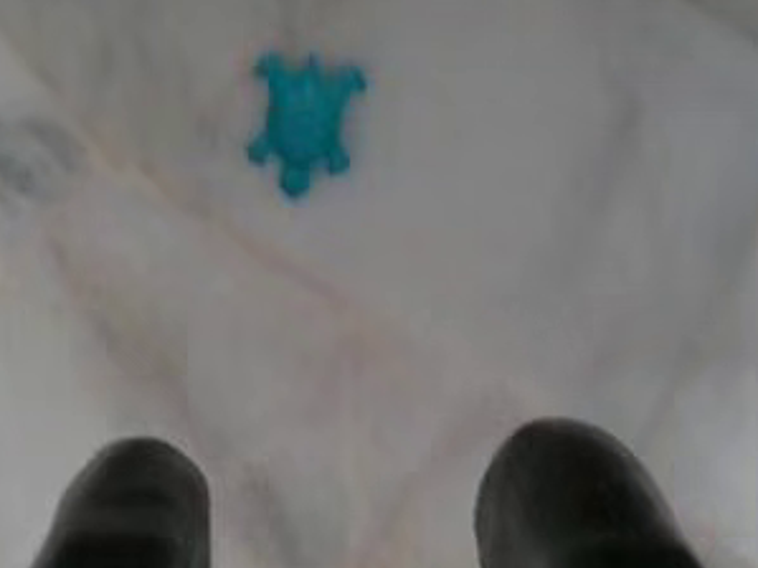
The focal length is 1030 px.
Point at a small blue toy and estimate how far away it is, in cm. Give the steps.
Location: (310, 97)
Edges: (299, 197), (312, 58)
Apparent size = √((312 − 299)² + (197 − 58)²) = 140 px
Physical size ≈ 9.0 cm
Distance = focal length × physical size / apparent size = 1030 × 9.0 / 140 = 66.2 cm
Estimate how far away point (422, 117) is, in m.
0.667
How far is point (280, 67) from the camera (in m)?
0.660
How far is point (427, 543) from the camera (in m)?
0.655
